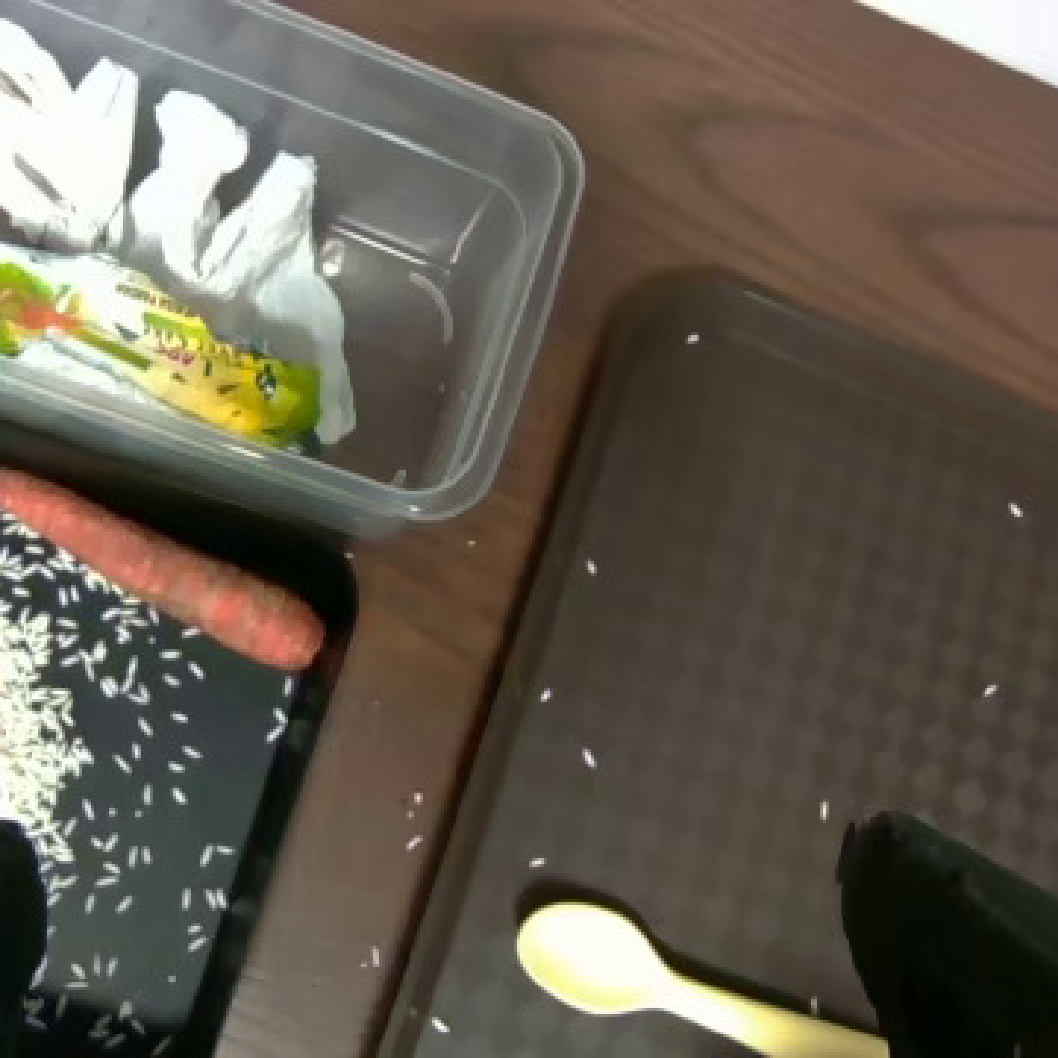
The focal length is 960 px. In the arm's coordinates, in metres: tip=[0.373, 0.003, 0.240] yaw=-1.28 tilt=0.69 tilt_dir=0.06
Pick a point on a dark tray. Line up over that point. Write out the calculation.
Dark tray: pixel (883, 601)
Where the gripper would land: (298, 774)
Error right in the picture: about 0.230 m
Error up in the picture: about 0.068 m
Picture right, in the arm's axes = (cos(yaw), sin(yaw)) = (cos(-1.28), sin(-1.28)) = (0.287, -0.958)
Picture up, in the arm's axes = (-sin(yaw), cos(yaw)) = (0.958, 0.287)
Move = error right * picture right + error up * picture up = 0.230 * (0.287, -0.958) + 0.068 * (0.958, 0.287) = (0.131, -0.201) m
New position = tip + move = (0.373, 0.003) + (0.131, -0.201) = (0.504, -0.198) m
Length of the move = sqrt(0.131^2 + (-0.201)^2) = 0.240 m
Already lined up (within 0.02 m)? 0.240 >= 0.02, so no
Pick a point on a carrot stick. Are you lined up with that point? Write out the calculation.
Carrot stick: pixel (198, 586)
Where the gripper would land: (298, 774)
Error right in the picture: about -0.036 m
Error up in the picture: about 0.061 m
Picture right, in the arm's axes = (cos(yaw), sin(yaw)) = (cos(-1.28), sin(-1.28)) = (0.287, -0.958)
Picture up, in the arm's axes = (-sin(yaw), cos(yaw)) = (0.958, 0.287)
Move = error right * picture right + error up * picture up = -0.036 * (0.287, -0.958) + 0.061 * (0.958, 0.287) = (0.048, 0.052) m
New position = tip + move = (0.373, 0.003) + (0.048, 0.052) = (0.421, 0.055) m
Length of the move = sqrt(0.048^2 + 0.052^2) = 0.071 m
Lined up (within 0.02 m)? 0.071 >= 0.02, so no
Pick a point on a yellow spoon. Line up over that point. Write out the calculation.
Yellow spoon: pixel (589, 956)
Where the gripper would land: (298, 774)
Error right in the picture: about 0.101 m
Error up in the picture: about -0.060 m
Picture right, in the arm's axes = (cos(yaw), sin(yaw)) = (cos(-1.28), sin(-1.28)) = (0.287, -0.958)
Picture up, in the arm's axes = (-sin(yaw), cos(yaw)) = (0.958, 0.287)
Move = error right * picture right + error up * picture up = 0.101 * (0.287, -0.958) + (-0.060) * (0.958, 0.287) = (-0.028, -0.114) m
New position = tip + move = (0.373, 0.003) + (-0.028, -0.114) = (0.345, -0.111) m
Length of the move = sqrt((-0.028)^2 + (-0.114)^2) = 0.117 m
Already lined up (within 0.02 m)? 0.117 >= 0.02, so no
